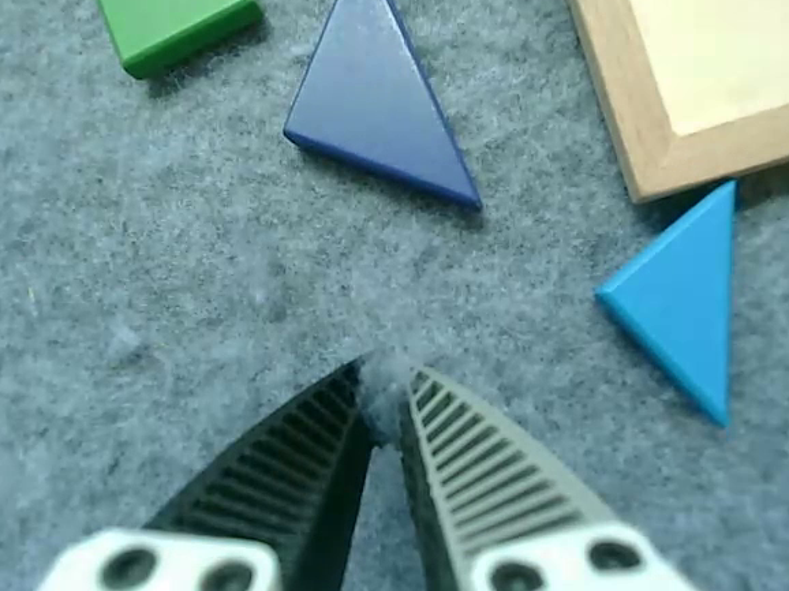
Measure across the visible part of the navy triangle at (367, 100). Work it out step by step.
True span ≈ 3.2 cm
Endpoints: (287, 137), (424, 75)
Span in the image = √((424 − 287)² + (137 − 75)²) = 150 px
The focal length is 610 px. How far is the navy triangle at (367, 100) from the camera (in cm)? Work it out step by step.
Depth = focal length × true span / span in the image = 610 × 3.2 / 150 = 13.0 cm
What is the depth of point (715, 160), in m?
0.119
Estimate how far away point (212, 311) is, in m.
0.142
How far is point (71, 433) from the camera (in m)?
0.145
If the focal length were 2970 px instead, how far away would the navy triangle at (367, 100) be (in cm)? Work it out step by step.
Depth = focal length × true span / span in the image = 2970 × 3.2 / 150 = 63.4 cm
